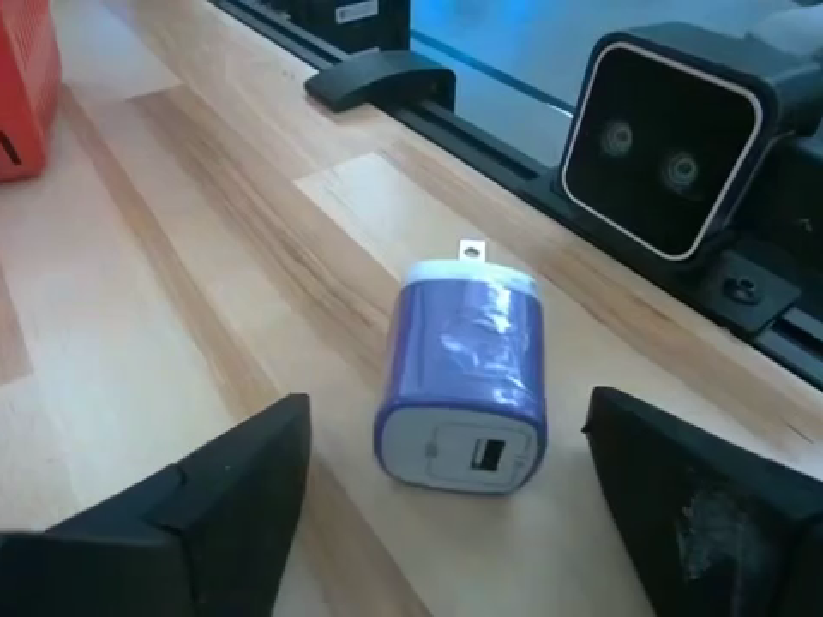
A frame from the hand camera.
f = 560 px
the purple-and-white adapter size along longest axis = 4.3 cm
grip width for the purple-and-white adapter = 2.7 cm
the purple-and-white adapter distance from viewpoint = 9.0 cm
